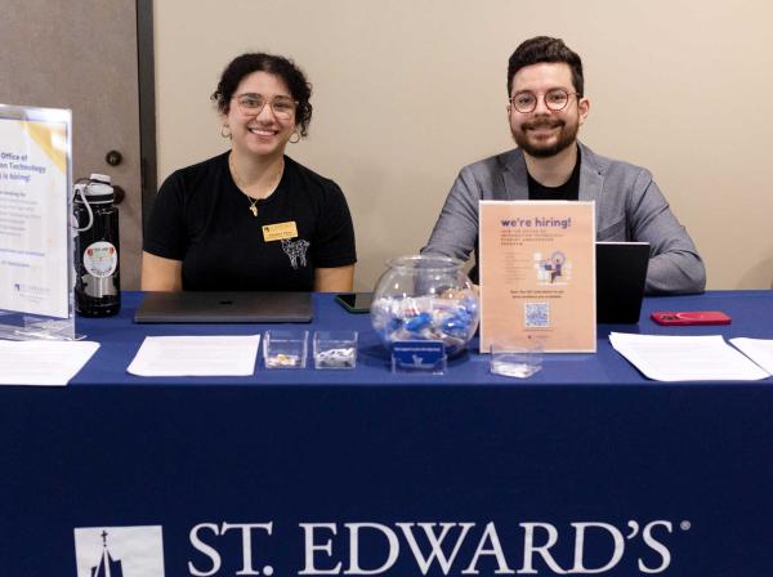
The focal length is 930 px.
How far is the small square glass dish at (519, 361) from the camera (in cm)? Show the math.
Endpoints: (490, 359), (542, 359)
Physical size: about 8.7 cm
Apparent size = 542 - 490 = 52 px
Distance from the camera = focal length * physical size / apparent size = 930 * 8.7 / 52 = 155.6 cm
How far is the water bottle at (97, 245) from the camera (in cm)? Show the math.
Endpoints: (95, 173), (98, 317)
Physical size: about 26.9 cm
Apparent size = sqrt((98 - 95)^2 + (317 - 173)^2) = 144 px
Distance from the camera = focal length * physical size / apparent size = 930 * 26.9 / 144 = 173.7 cm
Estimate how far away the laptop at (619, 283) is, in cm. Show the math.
Endpoints: (622, 242), (622, 324)
Physical size: about 15.1 cm
Apparent size = 324 - 242 = 82 px
Distance from the camera = focal length * physical size / apparent size = 930 * 15.1 / 82 = 171.3 cm
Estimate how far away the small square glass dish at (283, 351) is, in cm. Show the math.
Endpoints: (262, 349), (308, 349)
Physical size: about 7.7 cm
Apparent size = 308 - 262 = 46 px
Distance from the camera = focal length * physical size / apparent size = 930 * 7.7 / 46 = 155.7 cm
